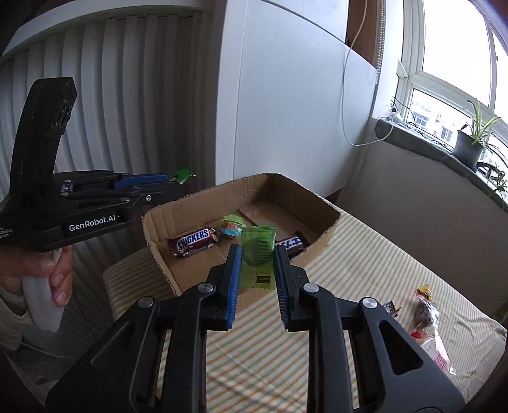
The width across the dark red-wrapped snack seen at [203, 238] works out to 2.9 centimeters.
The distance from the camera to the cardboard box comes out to 39.3 centimeters.
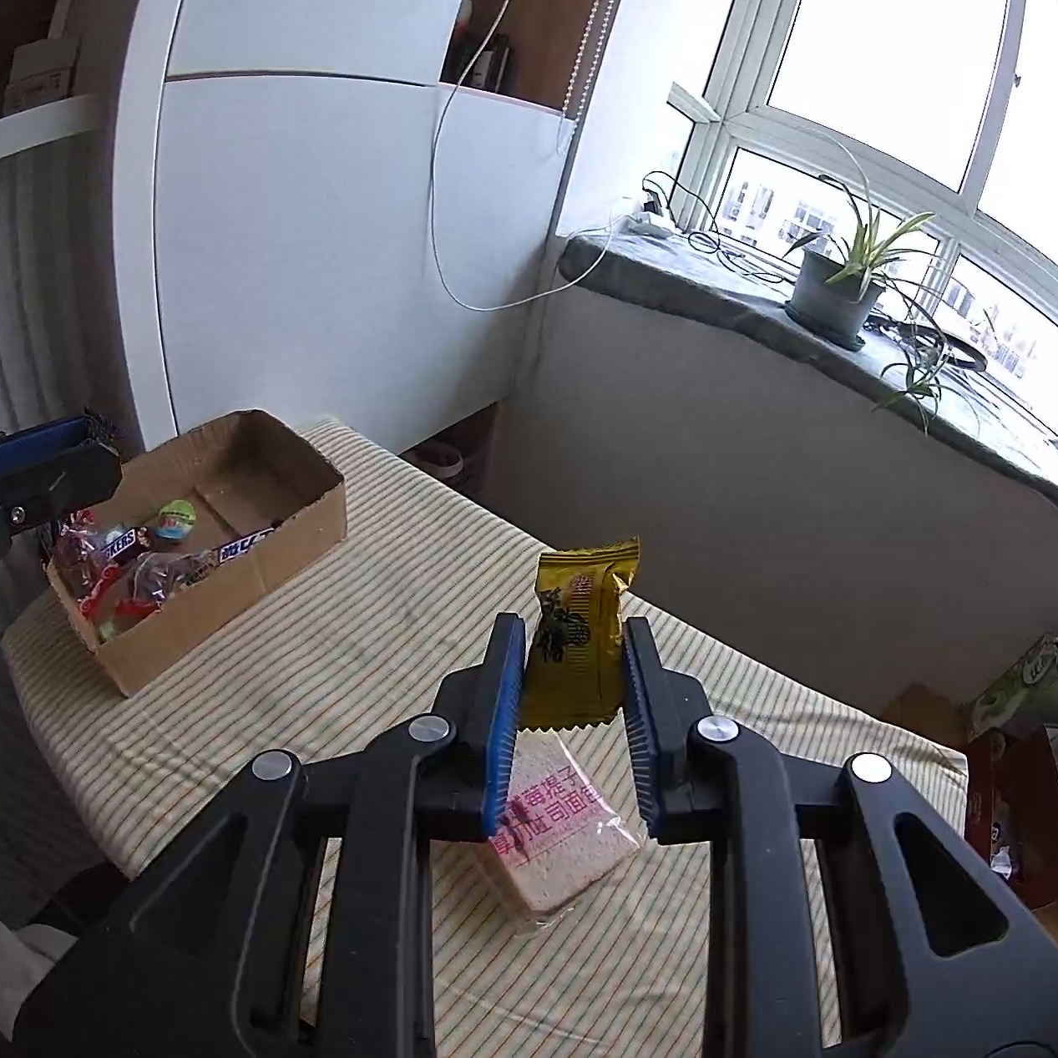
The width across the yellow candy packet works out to 1.8 centimeters.
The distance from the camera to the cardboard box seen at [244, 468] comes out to 44.3 centimeters.
